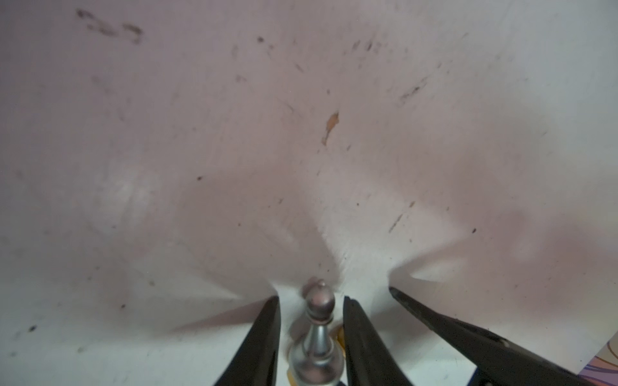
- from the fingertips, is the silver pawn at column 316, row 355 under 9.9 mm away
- No.
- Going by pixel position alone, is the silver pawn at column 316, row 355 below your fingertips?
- Yes.
